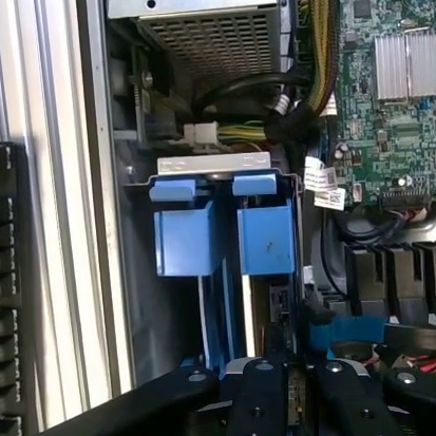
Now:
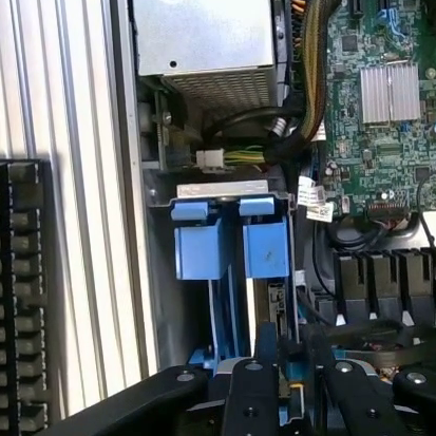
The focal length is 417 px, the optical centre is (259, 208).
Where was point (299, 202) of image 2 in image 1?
[305, 186]
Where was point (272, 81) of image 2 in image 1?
[275, 37]
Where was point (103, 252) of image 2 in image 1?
[85, 247]
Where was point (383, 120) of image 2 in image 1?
[400, 96]
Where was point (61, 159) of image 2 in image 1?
[38, 142]
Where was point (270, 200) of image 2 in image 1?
[272, 176]
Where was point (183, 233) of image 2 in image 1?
[165, 218]
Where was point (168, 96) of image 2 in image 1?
[149, 54]
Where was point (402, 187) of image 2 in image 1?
[422, 172]
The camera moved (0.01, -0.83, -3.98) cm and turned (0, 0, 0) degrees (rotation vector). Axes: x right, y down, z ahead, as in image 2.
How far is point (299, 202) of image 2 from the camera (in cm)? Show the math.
Match in image 1: (305, 186)
Lens distortion: small
With the camera's turn undone = (305, 186) rotated by (0, 0, 0) degrees = (305, 186)
Shift in y = 186 − 202 = -16 px
Pixels from centre = 186 − 208 = -22 px
Depth = (focal length × move down − pixels from centre × move ahead) / shift = (417 × (-0.83) − (-22) × (-3.98)) / (-16) = (-346.11 − 87.56) / (-16) = -433.67 / (-16) = 27.1 cm
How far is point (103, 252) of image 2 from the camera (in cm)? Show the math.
Match in image 1: (85, 247)
Lens distortion: small
With the camera's turn undone = (85, 247) rotated by (0, 0, 0) degrees = (85, 247)
Shift in x = 85 − 103 = -18 px
Pixels from centre = 85 − 259 = -174 px
Depth = (focal length × move right − pixels from centre × move ahead) / shift = (417 × 0.01 − (-174) × (-3.98)) / (-18) = (4.17 − 692.52) / (-18) = -688.35 / (-18) = 38.2 cm
